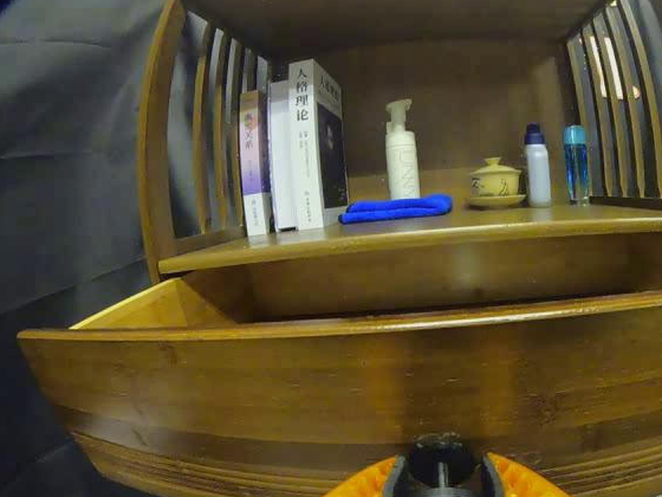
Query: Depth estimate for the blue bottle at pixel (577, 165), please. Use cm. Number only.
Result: 47.7
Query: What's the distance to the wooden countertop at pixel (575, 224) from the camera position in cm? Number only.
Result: 26.0
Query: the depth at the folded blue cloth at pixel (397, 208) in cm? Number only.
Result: 49.4
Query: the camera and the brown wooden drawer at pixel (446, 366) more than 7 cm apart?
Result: yes
